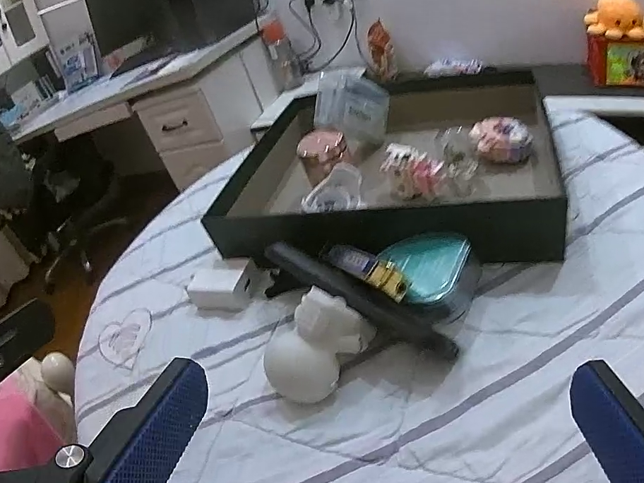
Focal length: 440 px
Which way should a virtual pan shift the view, left or right, so that the teal case at 429,270 drifts toward the centre?
A) left
B) right
Answer: B)
Cutting the print down the middle and keeping only the left piece, would you still have most of the round flowered box at 500,138?
A) no
B) yes
Answer: A)
If fog creeps into the image from the top edge, which of the white figurine or the copper jar is swallowed first?
A) the copper jar
B) the white figurine
Answer: A)
